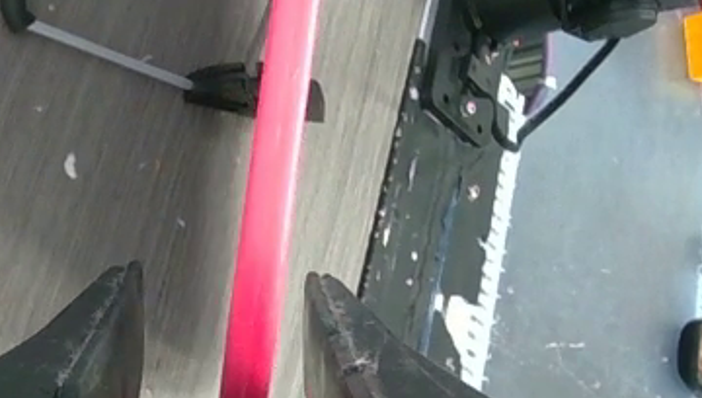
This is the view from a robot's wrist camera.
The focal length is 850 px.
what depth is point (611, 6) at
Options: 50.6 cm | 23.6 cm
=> 50.6 cm
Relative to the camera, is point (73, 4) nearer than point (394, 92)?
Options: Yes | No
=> Yes
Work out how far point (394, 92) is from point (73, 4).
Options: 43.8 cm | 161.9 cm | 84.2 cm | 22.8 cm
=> 22.8 cm
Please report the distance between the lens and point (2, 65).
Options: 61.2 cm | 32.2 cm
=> 32.2 cm
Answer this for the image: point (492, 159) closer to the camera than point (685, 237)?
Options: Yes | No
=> Yes
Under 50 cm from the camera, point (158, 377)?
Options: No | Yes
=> Yes
